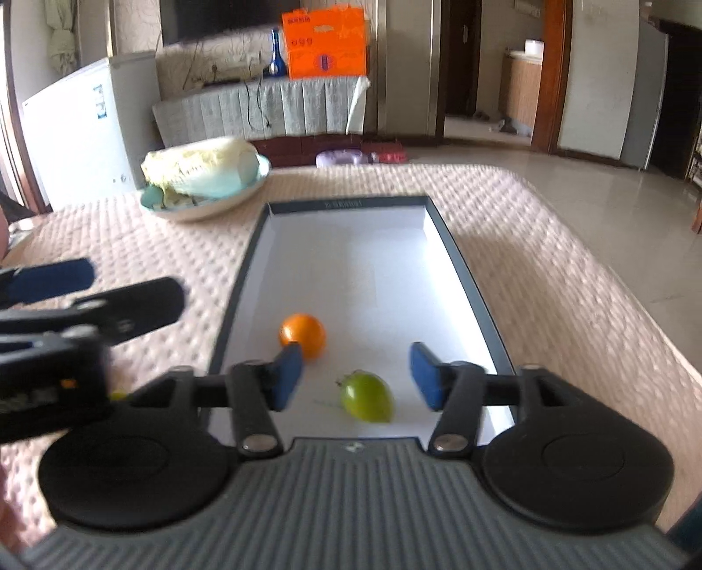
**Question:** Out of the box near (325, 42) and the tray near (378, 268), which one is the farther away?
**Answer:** Depth comparison of the box near (325, 42) and the tray near (378, 268): the farther is the box.

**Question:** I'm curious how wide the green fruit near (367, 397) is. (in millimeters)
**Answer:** The green fruit near (367, 397) measures 29 millimeters across.

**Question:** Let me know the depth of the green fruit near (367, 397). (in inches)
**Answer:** In camera coordinates, the green fruit near (367, 397) has a depth of 6.7 inches.

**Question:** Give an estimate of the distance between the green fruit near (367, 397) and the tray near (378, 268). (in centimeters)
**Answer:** The actual distance between the green fruit near (367, 397) and the tray near (378, 268) is close to 14.9 centimeters.

